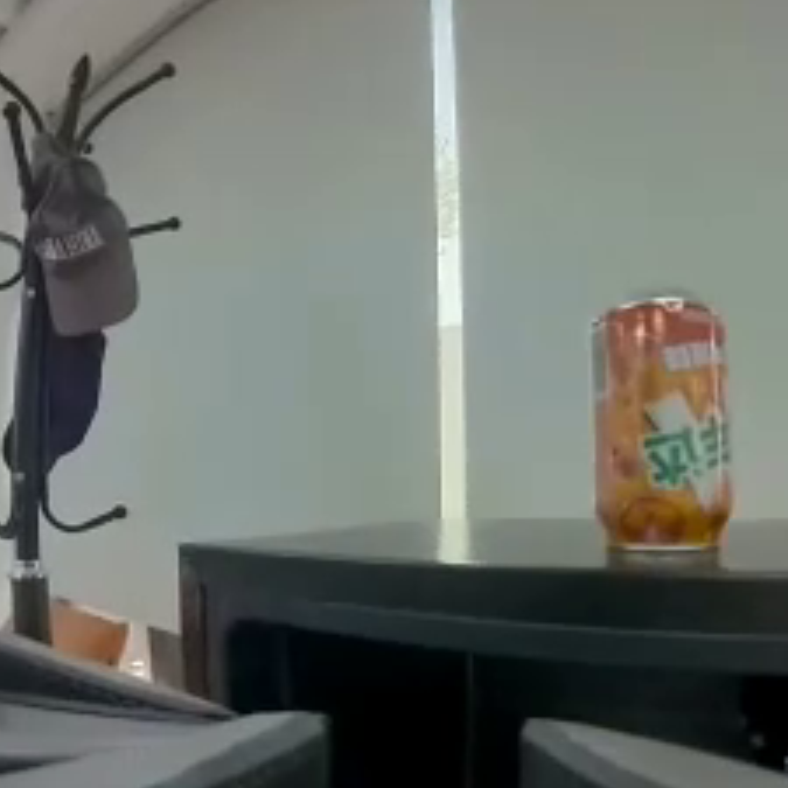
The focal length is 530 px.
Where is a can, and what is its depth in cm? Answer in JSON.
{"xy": [656, 422], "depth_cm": 21.1}
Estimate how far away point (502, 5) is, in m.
0.792
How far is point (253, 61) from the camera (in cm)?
108.6
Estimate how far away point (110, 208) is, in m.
0.581
